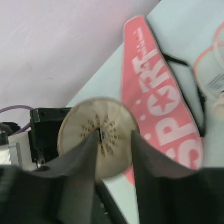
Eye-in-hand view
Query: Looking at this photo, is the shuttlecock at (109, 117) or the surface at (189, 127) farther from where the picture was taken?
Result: The surface at (189, 127)
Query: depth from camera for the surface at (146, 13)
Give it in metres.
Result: 0.845 m
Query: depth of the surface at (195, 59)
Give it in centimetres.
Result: 56.8 cm
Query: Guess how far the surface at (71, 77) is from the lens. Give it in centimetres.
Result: 84.8 cm
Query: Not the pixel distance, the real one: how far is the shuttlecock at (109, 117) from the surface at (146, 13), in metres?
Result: 0.844 m
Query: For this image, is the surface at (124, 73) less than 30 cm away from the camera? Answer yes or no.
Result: No
